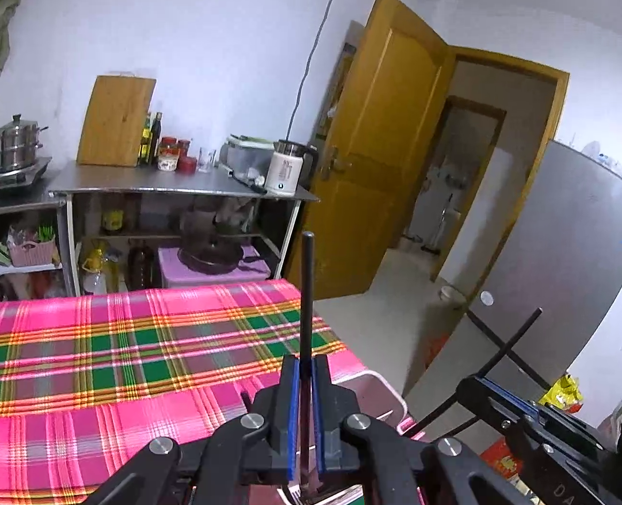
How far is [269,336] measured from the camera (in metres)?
0.499

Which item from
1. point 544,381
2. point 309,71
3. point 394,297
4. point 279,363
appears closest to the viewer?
point 279,363

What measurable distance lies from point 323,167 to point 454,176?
2.950m

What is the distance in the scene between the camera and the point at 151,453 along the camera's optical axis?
2.13 inches

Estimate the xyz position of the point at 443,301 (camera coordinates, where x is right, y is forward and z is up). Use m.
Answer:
(1.280, 2.610, -0.447)

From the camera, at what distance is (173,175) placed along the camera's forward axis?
1.188 m

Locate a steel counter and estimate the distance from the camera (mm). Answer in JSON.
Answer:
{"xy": [177, 185], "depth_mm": 1069}

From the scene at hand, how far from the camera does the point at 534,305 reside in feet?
2.689

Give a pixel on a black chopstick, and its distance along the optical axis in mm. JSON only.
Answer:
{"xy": [307, 297], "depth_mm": 113}

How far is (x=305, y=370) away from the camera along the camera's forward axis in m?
0.111

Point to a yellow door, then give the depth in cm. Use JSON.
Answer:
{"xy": [387, 144], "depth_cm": 162.3}

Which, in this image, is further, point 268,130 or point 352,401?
point 268,130

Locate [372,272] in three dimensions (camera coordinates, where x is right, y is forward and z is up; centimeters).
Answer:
(46.5, 220.9, -15.1)

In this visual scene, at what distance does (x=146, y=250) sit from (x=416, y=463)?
5.264 feet

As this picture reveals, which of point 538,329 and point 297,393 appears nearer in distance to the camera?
point 297,393

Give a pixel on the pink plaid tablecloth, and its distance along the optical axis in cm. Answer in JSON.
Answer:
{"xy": [86, 359], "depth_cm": 31.4}

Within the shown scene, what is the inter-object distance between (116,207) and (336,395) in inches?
57.62

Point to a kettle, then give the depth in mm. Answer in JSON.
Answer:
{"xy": [284, 170], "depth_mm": 1256}

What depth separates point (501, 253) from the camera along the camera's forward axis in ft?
3.069

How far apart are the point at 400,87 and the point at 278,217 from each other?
1042 millimetres

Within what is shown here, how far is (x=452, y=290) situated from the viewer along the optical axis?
2.747 m

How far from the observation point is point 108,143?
1.075m
